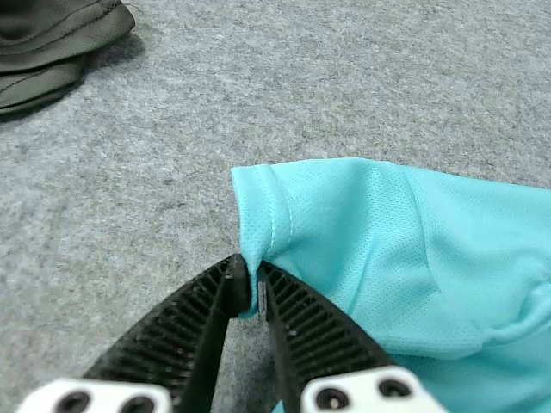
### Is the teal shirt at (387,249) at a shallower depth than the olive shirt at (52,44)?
Yes

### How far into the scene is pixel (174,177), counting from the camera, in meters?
I'd say 0.194 meters.

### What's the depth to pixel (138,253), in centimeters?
I'd say 17.1 centimeters.

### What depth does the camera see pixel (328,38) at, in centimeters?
The camera is 26.1 centimeters from pixel (328,38).

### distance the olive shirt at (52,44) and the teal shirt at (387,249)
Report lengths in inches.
Around 7.9 inches.

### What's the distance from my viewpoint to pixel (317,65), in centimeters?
Around 24.5 centimeters.

